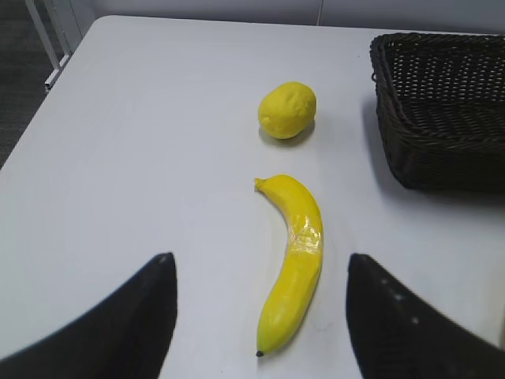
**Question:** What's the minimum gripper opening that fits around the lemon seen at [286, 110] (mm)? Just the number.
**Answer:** 74

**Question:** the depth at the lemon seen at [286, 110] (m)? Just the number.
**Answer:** 0.439

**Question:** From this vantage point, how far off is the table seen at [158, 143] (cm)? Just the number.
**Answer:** 47.4

